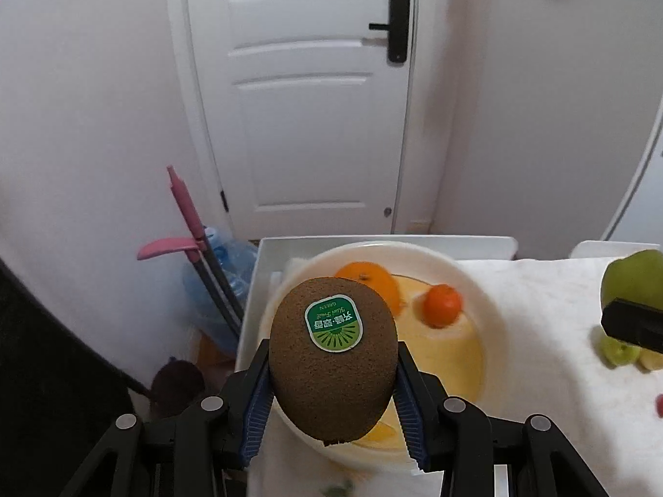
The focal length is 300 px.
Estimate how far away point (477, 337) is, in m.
0.236
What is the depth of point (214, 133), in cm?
98.3
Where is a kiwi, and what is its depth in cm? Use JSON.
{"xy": [332, 368], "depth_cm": 9.1}
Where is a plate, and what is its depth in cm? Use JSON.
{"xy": [408, 260], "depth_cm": 27.5}
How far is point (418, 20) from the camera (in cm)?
68.6
